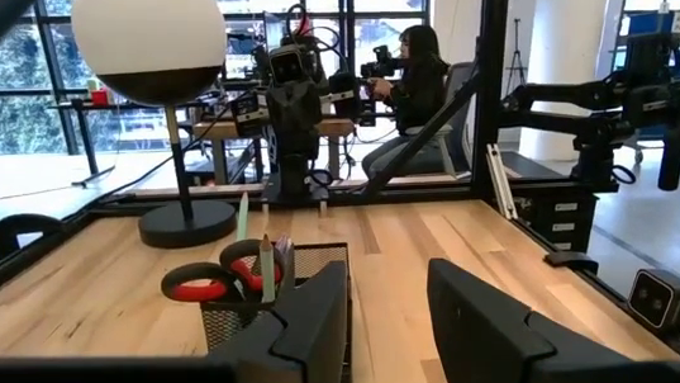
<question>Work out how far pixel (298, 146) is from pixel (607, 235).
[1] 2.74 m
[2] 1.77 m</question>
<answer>[1]</answer>
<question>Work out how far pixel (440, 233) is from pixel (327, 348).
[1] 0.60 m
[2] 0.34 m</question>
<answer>[1]</answer>
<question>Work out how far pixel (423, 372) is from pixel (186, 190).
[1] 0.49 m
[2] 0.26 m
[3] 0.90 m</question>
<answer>[1]</answer>
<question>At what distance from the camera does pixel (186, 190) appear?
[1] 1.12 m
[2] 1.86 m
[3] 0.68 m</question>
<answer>[3]</answer>
